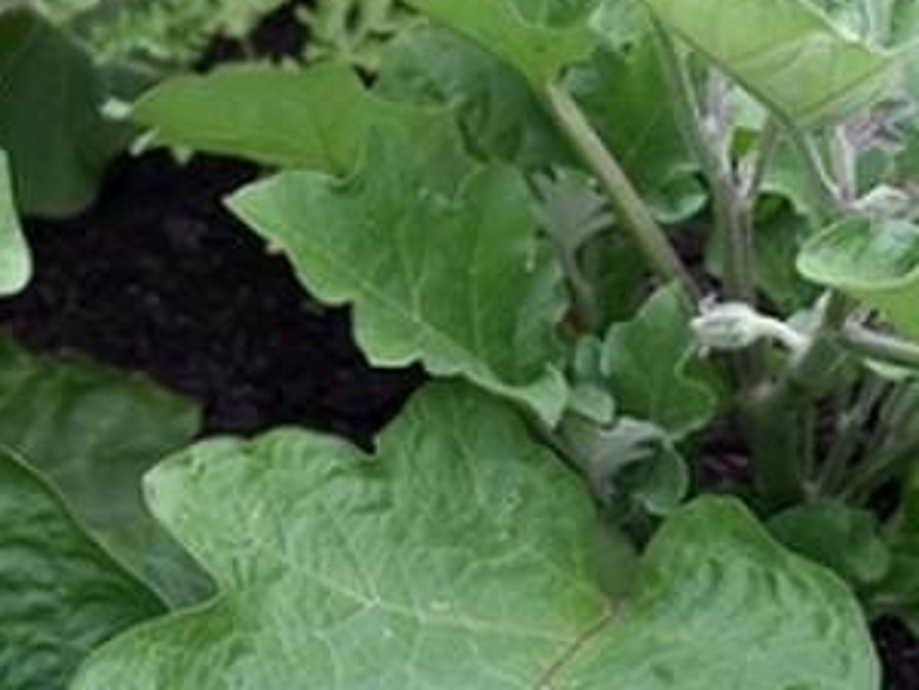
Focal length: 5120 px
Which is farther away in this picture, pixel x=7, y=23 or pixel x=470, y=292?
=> pixel x=7, y=23
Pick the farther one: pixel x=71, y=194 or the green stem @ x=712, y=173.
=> pixel x=71, y=194
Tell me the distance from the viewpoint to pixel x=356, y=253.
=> about 4.9 ft
